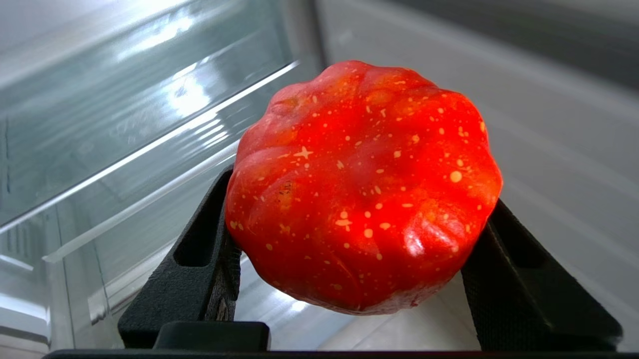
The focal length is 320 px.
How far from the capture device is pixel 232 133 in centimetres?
51.9

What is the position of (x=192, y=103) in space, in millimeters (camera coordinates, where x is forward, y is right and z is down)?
(455, -175, -108)

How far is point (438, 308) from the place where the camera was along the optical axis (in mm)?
1155

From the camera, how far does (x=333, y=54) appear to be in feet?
1.30

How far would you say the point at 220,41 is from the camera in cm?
42.0

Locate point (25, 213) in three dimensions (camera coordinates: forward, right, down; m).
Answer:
(0.409, -0.367, 0.040)

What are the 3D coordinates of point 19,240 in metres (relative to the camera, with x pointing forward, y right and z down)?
(0.426, -0.390, 0.077)

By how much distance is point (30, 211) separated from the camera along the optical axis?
1.351ft

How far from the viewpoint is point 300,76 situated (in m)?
0.48

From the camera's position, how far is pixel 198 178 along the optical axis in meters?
0.55

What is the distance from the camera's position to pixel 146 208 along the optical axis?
532 millimetres

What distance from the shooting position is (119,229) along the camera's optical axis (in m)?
0.53
